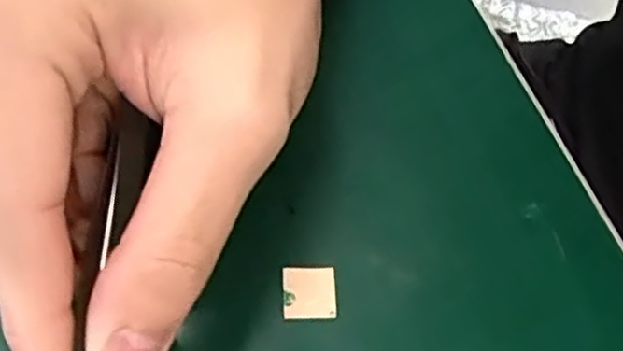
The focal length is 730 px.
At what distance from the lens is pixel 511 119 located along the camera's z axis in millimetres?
251

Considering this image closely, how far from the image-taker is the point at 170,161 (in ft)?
0.532

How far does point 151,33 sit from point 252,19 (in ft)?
0.081

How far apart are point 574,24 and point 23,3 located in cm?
117.3

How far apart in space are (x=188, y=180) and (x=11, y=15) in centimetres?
4.9

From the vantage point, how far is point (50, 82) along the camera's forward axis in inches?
5.80

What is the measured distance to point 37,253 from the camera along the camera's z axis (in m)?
0.149

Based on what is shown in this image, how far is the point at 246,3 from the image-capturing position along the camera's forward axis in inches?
6.86

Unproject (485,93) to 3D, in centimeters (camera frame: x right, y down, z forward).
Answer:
(6.1, -2.9, 25.5)

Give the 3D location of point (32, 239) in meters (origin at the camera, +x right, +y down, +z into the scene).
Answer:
(-0.057, 0.013, 0.148)

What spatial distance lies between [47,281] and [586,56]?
1.412 ft

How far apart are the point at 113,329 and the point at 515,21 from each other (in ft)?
3.724

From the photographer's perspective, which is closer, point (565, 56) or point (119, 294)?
point (119, 294)

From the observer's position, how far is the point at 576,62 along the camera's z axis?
1.621 feet

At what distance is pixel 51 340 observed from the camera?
15.4 centimetres

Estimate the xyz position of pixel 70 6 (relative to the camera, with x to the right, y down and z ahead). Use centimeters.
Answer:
(-5.0, -3.5, 14.9)

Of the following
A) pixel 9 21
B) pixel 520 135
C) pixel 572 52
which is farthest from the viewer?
pixel 572 52

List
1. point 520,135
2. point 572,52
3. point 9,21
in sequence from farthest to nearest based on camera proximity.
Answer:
point 572,52 → point 520,135 → point 9,21

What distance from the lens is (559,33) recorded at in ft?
3.882

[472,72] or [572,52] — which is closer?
[472,72]

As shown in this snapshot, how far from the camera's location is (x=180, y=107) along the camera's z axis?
16.5 centimetres

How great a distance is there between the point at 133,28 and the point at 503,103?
142 millimetres

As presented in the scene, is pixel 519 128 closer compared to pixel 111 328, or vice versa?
pixel 111 328
